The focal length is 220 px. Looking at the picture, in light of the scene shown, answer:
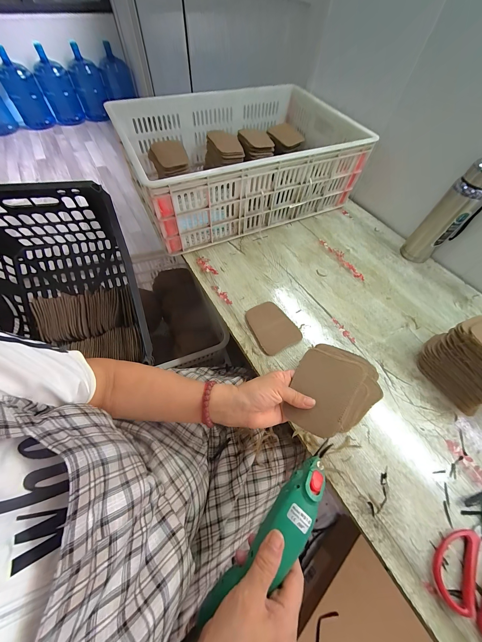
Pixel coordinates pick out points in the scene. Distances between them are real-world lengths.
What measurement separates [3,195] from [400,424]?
923 millimetres

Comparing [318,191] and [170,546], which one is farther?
[318,191]

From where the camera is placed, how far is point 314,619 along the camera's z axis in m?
0.562

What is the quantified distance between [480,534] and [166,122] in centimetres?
114.7

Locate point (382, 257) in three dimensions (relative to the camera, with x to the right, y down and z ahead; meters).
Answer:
(0.394, -0.176, 0.621)

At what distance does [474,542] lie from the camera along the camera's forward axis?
0.317m

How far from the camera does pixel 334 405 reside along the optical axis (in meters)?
0.303

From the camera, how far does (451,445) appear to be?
0.388 meters

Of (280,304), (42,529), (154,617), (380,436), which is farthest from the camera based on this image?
(280,304)

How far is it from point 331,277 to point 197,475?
20.31 inches

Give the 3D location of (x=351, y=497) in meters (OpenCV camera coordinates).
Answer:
(0.170, 0.270, 0.342)

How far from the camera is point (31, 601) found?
136mm

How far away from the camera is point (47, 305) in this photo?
0.619m

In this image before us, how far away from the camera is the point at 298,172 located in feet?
1.818

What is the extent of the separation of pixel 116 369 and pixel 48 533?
0.610 ft

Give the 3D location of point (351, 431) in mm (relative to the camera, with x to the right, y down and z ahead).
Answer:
(193, 193, 388)

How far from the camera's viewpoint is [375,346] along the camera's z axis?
1.571 ft

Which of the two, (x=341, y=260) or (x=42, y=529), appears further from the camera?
(x=341, y=260)

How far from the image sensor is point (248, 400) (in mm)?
303

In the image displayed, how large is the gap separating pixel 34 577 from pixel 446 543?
47.8 cm

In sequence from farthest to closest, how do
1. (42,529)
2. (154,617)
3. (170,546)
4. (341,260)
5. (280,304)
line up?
(341,260), (280,304), (170,546), (154,617), (42,529)

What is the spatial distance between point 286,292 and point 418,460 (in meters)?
0.389

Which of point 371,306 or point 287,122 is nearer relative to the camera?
point 371,306
